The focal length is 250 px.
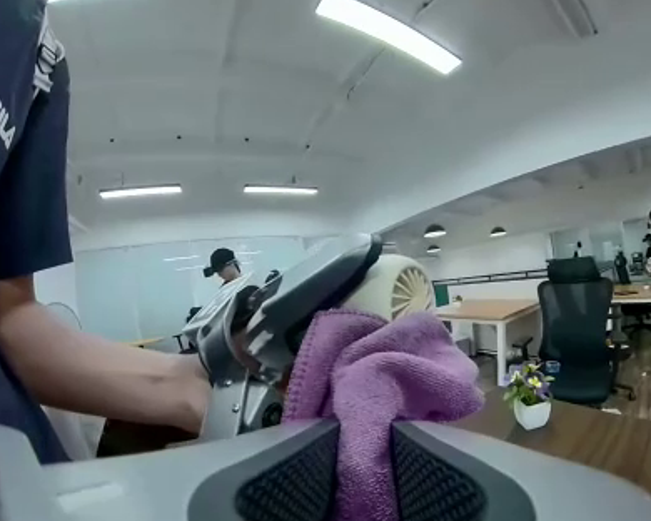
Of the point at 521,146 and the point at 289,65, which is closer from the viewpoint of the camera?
the point at 521,146

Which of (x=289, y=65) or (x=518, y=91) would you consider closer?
(x=518, y=91)

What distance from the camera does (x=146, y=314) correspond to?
169.76 inches

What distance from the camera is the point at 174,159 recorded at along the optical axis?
13.528 ft

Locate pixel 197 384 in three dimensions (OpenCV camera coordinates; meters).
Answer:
(-0.099, 0.090, 0.170)

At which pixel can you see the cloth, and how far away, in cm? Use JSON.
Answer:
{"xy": [378, 381], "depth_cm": 9.6}

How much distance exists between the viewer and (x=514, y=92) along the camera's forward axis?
7.274ft

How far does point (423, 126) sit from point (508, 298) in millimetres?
2882

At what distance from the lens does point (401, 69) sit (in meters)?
2.784

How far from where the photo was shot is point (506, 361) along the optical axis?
1623 millimetres

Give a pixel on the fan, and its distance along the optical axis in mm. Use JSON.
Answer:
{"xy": [401, 284], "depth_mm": 138}

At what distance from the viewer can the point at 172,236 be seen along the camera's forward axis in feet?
15.538

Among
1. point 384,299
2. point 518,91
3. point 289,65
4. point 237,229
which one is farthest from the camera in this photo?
point 237,229

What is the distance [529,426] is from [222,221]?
552.1cm

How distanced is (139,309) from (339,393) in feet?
18.162

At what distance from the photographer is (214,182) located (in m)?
5.094

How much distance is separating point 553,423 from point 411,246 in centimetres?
709.2

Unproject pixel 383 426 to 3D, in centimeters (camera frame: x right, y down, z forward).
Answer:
(2.1, 6.6, 8.5)

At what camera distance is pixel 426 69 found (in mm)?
2711
